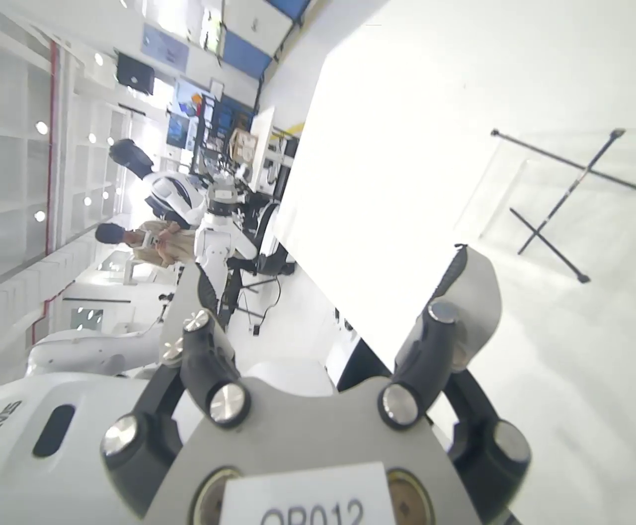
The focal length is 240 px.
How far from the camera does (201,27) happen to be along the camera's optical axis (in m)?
4.089

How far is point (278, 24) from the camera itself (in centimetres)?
317.6

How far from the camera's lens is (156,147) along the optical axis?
4646mm

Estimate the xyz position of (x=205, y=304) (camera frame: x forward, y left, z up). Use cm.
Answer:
(9.5, 4.9, -2.3)

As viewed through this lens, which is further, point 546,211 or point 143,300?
point 143,300

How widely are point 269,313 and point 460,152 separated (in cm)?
273.8

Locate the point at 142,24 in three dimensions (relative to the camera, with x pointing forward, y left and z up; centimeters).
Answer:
(380.7, 312.0, 391.0)

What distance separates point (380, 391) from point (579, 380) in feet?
0.649

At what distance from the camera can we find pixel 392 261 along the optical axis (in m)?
0.319

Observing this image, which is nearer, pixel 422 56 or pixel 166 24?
pixel 422 56

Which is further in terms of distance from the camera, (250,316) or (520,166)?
(250,316)

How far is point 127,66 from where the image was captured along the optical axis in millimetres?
3915

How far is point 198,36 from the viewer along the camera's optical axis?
4.135m

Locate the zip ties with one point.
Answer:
(585,169)

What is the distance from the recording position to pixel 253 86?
479.0 centimetres

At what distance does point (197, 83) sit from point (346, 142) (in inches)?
222.17

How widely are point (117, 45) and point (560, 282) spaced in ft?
20.797

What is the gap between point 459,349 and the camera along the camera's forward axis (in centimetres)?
7.6
